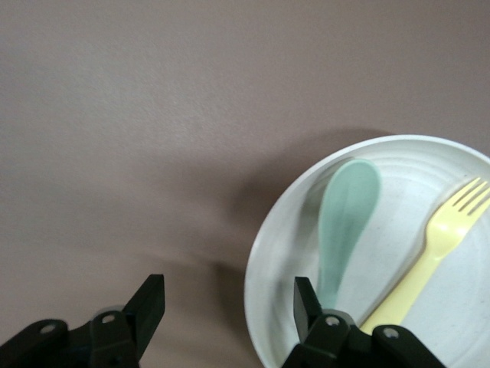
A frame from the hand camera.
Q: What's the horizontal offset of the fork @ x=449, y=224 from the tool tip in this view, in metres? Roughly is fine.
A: 0.15 metres to the right.
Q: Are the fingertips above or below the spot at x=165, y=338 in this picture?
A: Above.
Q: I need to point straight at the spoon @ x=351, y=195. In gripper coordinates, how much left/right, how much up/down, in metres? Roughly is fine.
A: 0.08 metres to the right and 0.05 metres up.
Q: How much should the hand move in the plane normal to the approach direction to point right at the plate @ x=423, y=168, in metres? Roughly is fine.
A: 0.13 metres to the right and 0.07 metres up.
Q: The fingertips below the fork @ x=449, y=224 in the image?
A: Yes.
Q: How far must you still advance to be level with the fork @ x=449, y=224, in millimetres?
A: 44 millimetres.
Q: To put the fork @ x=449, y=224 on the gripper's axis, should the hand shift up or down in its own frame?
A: Up.
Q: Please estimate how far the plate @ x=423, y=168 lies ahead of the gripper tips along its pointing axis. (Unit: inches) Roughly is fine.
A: 2 inches.
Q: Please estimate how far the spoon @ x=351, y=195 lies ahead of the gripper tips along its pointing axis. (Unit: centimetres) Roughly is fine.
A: 4 centimetres.
